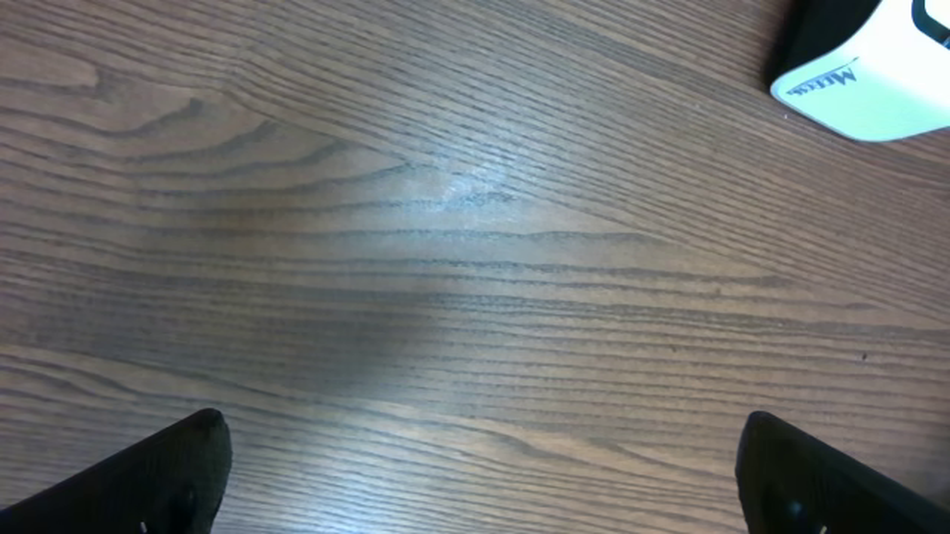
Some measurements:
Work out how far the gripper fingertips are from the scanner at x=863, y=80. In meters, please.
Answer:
approximately 0.266 m
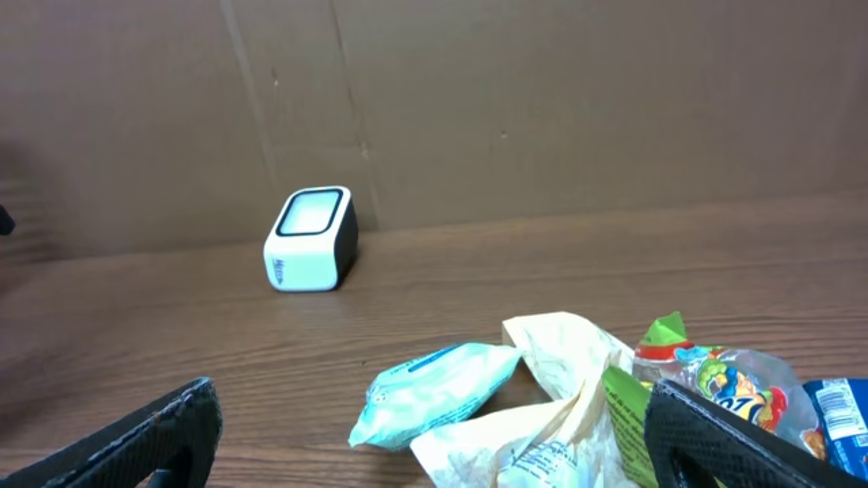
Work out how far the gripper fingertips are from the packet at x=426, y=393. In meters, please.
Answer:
approximately 0.201 m
